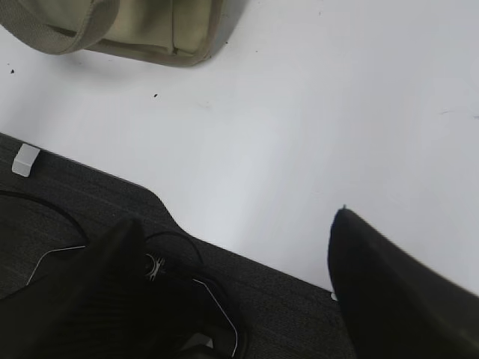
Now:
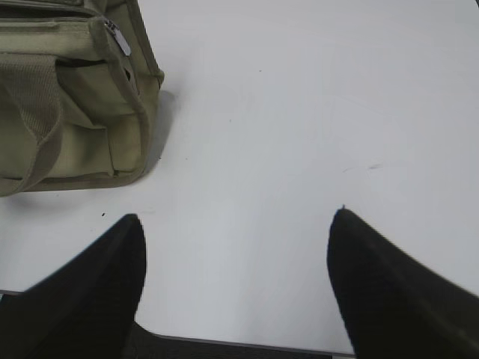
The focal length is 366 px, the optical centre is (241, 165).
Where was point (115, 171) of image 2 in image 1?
[175, 49]
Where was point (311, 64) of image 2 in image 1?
out of view
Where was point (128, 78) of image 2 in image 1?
out of view
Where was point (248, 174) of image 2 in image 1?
[325, 87]
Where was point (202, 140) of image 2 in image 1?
[280, 30]
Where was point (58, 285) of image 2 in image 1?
on the gripper
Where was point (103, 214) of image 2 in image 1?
[155, 95]
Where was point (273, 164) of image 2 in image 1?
[358, 80]
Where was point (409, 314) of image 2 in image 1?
on the gripper
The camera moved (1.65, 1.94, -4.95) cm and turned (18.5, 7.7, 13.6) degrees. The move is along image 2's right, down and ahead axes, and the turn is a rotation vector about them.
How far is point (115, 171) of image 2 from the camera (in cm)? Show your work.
Match in image 1: (175, 49)
Lens distortion: small
Corrected for the turn = (175, 49) rotated by (-18.5, -7.7, -13.6) degrees = (115, 192)
Disparity in y = 192 - 171 = 21 px
Pixels from centre = 192 - 165 = 27 px
Depth = (focal length · move down - pixels from centre · move ahead) / disparity = (366 · 1.94 - 27 · (-4.95)) / 21 = (710.04 - (-133.65)) / 21 = 843.69 / 21 = 40.2 cm
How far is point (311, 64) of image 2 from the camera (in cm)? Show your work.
Match in image 1: out of view, so can't triangulate
Depth ≈ 49.9 cm
